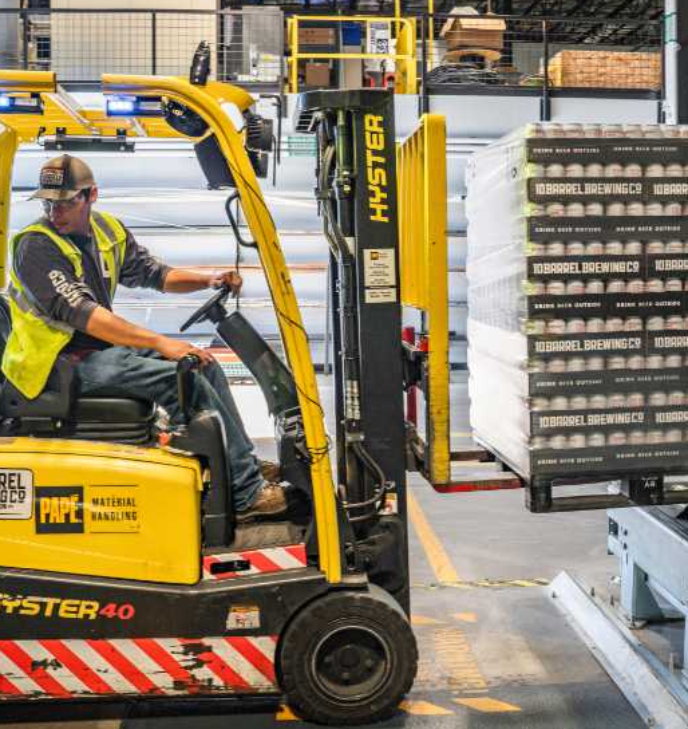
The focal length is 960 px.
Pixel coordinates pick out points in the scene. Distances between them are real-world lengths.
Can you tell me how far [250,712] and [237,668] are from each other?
1.25 feet

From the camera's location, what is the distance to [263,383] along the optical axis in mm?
3992

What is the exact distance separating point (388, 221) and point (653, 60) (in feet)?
36.7

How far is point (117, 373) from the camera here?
382 cm

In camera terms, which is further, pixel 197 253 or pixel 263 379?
pixel 197 253

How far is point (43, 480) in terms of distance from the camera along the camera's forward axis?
141 inches

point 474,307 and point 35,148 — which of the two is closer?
point 474,307

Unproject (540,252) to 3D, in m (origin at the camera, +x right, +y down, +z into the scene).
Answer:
(0.75, -0.43, 3.67)

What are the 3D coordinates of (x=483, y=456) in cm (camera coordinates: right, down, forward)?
(68, 44, 465)

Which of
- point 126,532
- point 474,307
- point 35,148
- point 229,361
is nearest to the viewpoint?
point 126,532

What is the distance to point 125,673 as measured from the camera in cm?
368

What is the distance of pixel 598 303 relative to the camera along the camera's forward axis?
3.73m

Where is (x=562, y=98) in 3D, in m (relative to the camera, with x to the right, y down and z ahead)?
(3.09, -3.75, 13.58)

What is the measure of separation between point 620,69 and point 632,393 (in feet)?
36.8

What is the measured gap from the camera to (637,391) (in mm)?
3775

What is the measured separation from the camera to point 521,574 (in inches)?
235

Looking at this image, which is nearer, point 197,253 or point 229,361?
point 229,361

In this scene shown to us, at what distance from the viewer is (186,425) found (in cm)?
378

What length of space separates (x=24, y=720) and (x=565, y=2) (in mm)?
24954

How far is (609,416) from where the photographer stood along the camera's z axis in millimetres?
3760

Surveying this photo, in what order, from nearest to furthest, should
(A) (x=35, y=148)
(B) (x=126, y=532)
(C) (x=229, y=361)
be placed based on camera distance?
(B) (x=126, y=532), (C) (x=229, y=361), (A) (x=35, y=148)

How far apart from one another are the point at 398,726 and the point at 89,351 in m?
1.97

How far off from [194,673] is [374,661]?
713mm
